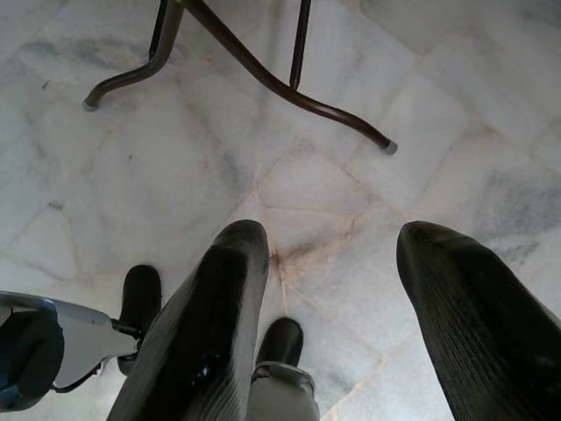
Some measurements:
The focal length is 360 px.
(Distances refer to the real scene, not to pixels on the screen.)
measured distance the point at <426, 186> to the point at <325, 310> ... 31 cm
spatial distance the point at <198, 215> to the point at <422, 322> ... 65 cm
depth reading for the point at <325, 310> ... 64 cm
further back: the point at <31, 218> or the point at <422, 322> ... the point at <31, 218>
distance from the point at <303, 291> to the point at <371, 284> ... 12 cm
